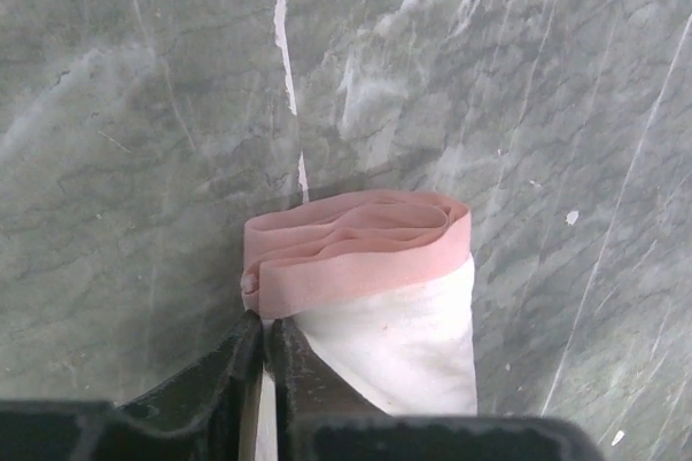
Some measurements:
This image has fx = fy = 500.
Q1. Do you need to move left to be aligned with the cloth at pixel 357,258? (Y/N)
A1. N

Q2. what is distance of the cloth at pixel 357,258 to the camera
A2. Maybe 14 centimetres.

